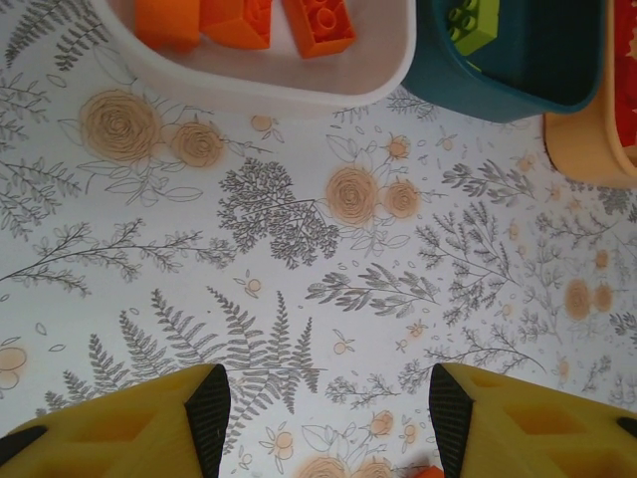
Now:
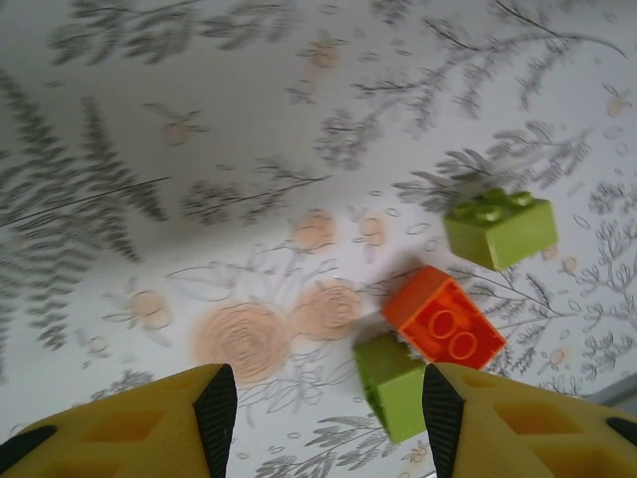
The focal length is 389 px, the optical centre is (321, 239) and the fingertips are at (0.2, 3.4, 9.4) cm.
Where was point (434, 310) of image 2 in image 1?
out of view
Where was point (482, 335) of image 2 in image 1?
out of view
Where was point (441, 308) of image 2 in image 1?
out of view
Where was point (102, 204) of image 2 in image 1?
[290, 373]
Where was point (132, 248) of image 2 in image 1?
[293, 403]
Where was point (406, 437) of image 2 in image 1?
out of view
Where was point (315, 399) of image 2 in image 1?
out of view
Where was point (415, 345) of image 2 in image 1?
out of view
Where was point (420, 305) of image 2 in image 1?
out of view
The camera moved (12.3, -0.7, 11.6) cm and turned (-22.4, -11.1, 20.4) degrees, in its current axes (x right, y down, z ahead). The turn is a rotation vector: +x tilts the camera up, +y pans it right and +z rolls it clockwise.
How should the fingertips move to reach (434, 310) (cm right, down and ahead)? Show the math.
Match in image 1: out of view, so can't triangulate
Depth ≈ 16.4 cm
Right of the camera = (x − centre x) × depth ÷ focal length = (434 − 321) × 16.4 ÷ 389 = 4.8 cm
Down from the camera = (y − centre y) × depth ÷ focal length = (310 − 239) × 16.4 ÷ 389 = 3.0 cm
From the fingertips = (right, down, depth) − fingertips = (4.8, 3.0, 16.4) − (0.2, 3.4, 9.4) = (4.6, -0.4, 7.0) cm
Between the fingers? no
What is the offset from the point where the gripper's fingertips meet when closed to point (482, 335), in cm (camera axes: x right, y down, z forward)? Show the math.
Match in image 1: out of view, so can't triangulate
Depth ≈ 17.4 cm
Right of the camera = (x − centre x) × depth ÷ focal length = (482 − 321) × 17.4 ÷ 389 = 7.2 cm
Down from the camera = (y − centre y) × depth ÷ focal length = (335 − 239) × 17.4 ÷ 389 = 4.3 cm
From the fingertips = (right, down, depth) − fingertips = (7.2, 4.3, 17.4) − (0.2, 3.4, 9.4) = (7.0, 0.9, 8.0) cm
Between the fingers? no
